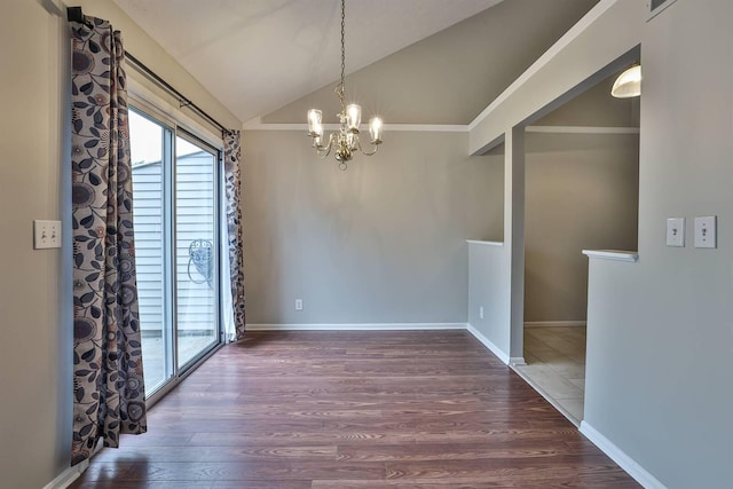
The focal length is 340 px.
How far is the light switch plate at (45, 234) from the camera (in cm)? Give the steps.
Opposite edges: (47, 219), (47, 249)
Actual size ~ 13.5 cm
Size in the image = 249 - 219 = 30 px
Depth = focal length * actual size / size in the image = 340 * 13.5 / 30 = 153.0 cm
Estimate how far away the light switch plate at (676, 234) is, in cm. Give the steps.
Opposite edges: (675, 217), (675, 246)
Actual size ~ 12.6 cm
Size in the image = 246 - 217 = 29 px
Depth = focal length * actual size / size in the image = 340 * 12.6 / 29 = 147.7 cm
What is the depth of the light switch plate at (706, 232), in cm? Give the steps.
Opposite edges: (705, 216), (705, 248)
Actual size ~ 12.8 cm
Size in the image = 248 - 216 = 32 px
Depth = focal length * actual size / size in the image = 340 * 12.8 / 32 = 136.0 cm
